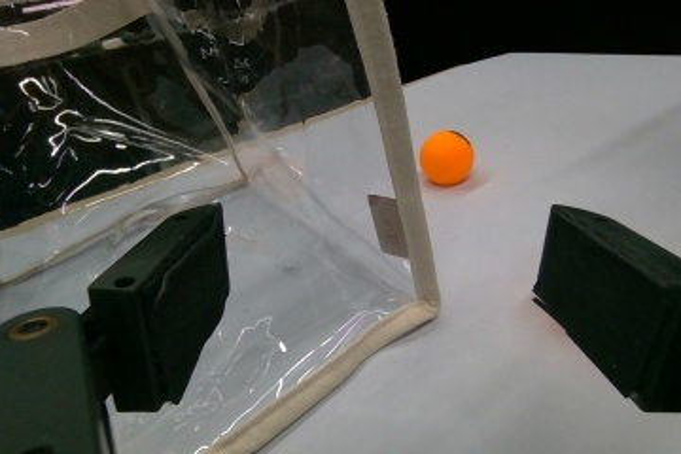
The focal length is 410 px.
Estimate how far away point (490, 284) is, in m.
0.21
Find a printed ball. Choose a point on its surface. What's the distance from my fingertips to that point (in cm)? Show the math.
Where the fingertips would meet: at (392, 250), depth ≈ 11.2 cm
Printed ball: at (447, 157), depth ≈ 29.2 cm
Forward = object depth - fingertip depth = 29.2 - 11.2 = 18.0 cm
Right of the fingertips ≈ 5.6 cm
Down from the fingertips ≈ -5.5 cm
Straight-line distance = √(forward² + right² + down²) = √(18.0² + 5.6² + (-5.5)²) = 19.6 cm
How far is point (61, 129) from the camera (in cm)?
37.4
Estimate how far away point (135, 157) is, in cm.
40.2
